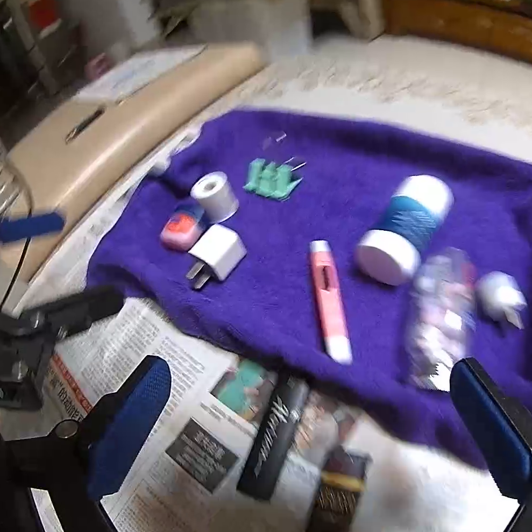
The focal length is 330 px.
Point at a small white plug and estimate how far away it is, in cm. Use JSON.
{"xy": [499, 298], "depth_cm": 17.4}
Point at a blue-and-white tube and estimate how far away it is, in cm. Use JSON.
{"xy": [402, 229], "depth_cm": 19.6}
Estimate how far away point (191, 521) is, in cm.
14.4
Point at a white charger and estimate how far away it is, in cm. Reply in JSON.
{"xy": [218, 249], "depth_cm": 22.3}
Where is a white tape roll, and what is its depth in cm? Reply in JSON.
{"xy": [212, 196], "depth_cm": 25.4}
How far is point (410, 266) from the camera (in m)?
0.193
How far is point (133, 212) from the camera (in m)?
0.258
